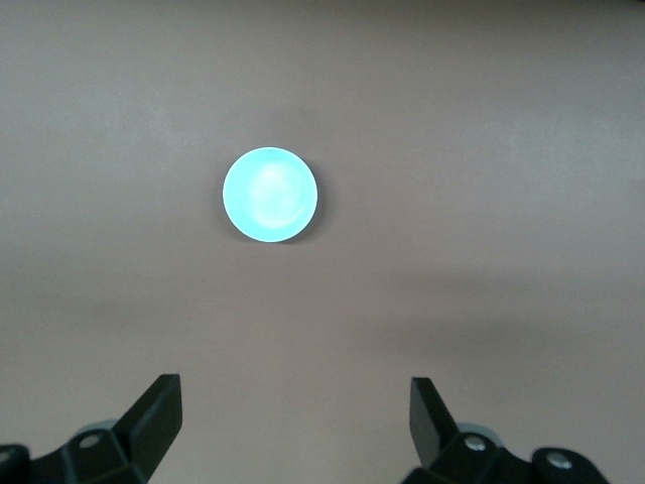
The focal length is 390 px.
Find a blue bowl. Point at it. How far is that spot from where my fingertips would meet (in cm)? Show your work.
Where the fingertips would meet: pixel (299, 385), depth ≈ 16.4 cm
Blue bowl: pixel (270, 195), depth ≈ 53.1 cm
Ahead = object depth − fingertip depth = 53.1 − 16.4 = 36.7 cm
Right of the fingertips ≈ -6.3 cm
Down from the fingertips ≈ -12.6 cm
Straight-line distance = √(ahead² + right² + down²) = √(36.7² + (-6.3)² + (-12.6)²) = 39.3 cm
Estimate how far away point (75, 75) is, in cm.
51.8
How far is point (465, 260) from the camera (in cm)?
55.3
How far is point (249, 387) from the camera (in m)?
0.58
